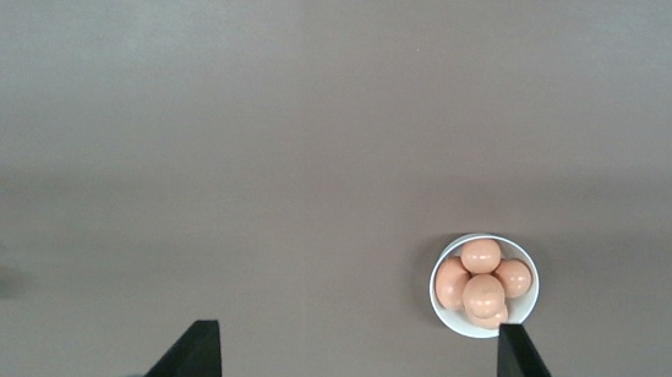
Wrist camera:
Along the gripper's pointing direction, would the orange-brown egg at (482,296) lie beyond a 20 cm advance? (yes/no)
Yes.
What about the bowl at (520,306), within 20 cm of the jaw tips? (yes/no)
No.
Should the TCP slide left or right to align with the orange-brown egg at (482,296)?
For the orange-brown egg at (482,296), it's right.
